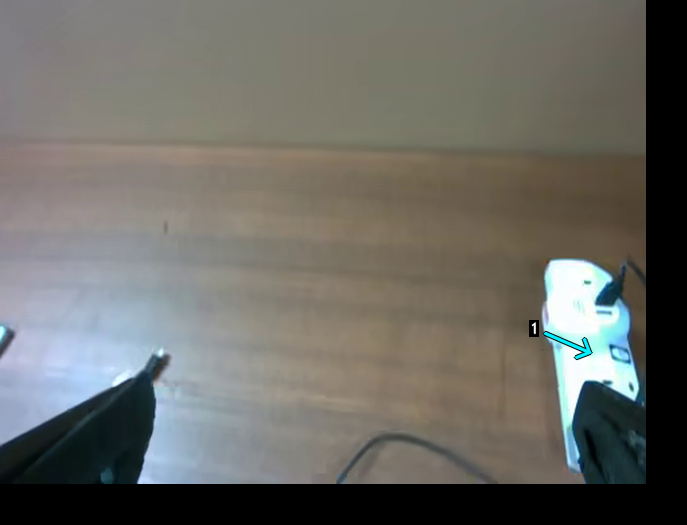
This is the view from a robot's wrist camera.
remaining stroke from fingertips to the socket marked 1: 0.248 metres
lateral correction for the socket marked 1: right
